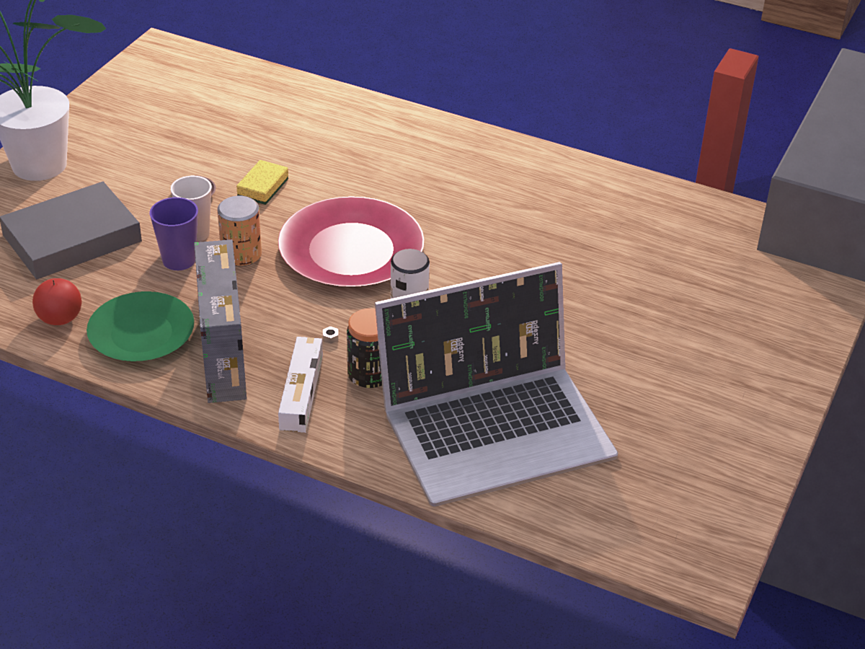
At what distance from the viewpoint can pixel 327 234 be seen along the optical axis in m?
2.83

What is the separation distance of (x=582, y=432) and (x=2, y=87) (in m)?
2.99

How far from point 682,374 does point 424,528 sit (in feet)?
3.47

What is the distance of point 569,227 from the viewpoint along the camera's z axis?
287.0 cm

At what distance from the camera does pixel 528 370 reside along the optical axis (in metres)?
2.53

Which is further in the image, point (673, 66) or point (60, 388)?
point (673, 66)

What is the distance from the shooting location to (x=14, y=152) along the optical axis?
9.479 ft

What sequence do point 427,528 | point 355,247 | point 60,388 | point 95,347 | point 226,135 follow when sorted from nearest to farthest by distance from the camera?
point 95,347, point 355,247, point 226,135, point 427,528, point 60,388

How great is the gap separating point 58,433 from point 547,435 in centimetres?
163.0

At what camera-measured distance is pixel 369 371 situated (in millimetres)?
2491

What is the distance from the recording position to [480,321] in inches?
96.75

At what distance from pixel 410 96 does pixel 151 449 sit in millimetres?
1681

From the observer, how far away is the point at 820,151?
278.6 centimetres

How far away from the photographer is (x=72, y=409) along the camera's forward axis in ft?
12.19

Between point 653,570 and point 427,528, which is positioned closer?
point 653,570

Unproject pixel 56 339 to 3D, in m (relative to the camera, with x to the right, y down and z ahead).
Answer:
(-0.642, 0.025, 2.596)

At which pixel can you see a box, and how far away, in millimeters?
(220, 321), 2391 millimeters

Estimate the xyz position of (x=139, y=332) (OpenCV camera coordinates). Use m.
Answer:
(-0.503, 0.014, 2.608)
